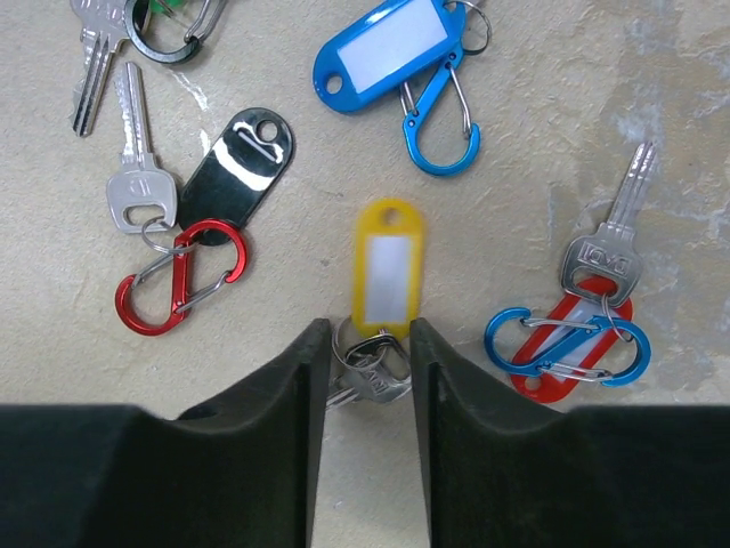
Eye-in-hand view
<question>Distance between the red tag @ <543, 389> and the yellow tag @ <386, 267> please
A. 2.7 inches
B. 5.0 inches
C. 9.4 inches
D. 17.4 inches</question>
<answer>A.</answer>
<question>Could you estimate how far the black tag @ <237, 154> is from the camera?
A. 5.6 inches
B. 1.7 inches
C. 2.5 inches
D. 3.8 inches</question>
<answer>A.</answer>
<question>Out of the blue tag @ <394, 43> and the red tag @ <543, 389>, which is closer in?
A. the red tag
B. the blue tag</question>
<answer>B.</answer>
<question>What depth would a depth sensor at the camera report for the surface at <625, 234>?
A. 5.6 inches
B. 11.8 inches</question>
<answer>A.</answer>
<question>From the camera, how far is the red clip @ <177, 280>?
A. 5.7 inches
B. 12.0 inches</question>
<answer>A.</answer>
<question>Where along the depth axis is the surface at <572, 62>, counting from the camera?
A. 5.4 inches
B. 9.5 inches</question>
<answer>A.</answer>
